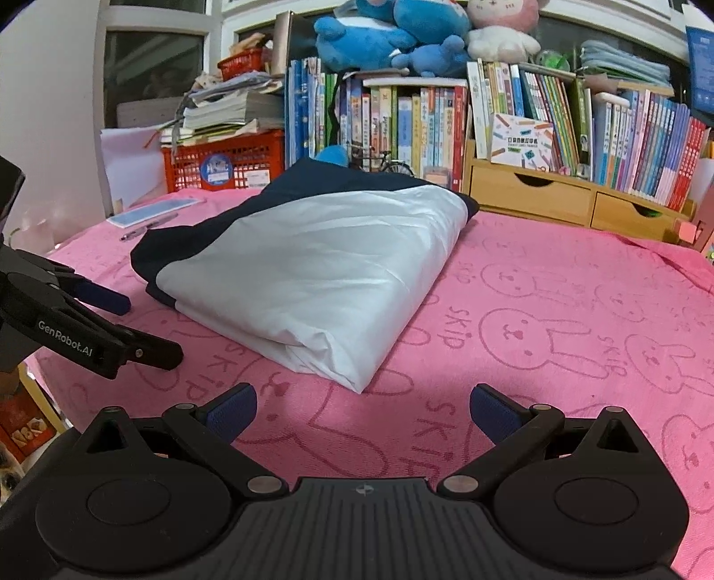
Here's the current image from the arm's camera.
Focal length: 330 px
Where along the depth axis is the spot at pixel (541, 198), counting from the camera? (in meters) About 0.508m.
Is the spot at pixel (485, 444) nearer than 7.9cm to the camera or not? No.
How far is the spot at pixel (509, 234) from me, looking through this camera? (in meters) About 0.437m.
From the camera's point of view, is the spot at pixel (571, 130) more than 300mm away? Yes.
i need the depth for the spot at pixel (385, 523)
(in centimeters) About 4.7cm.
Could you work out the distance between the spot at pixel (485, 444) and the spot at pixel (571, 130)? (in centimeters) About 62.4cm.
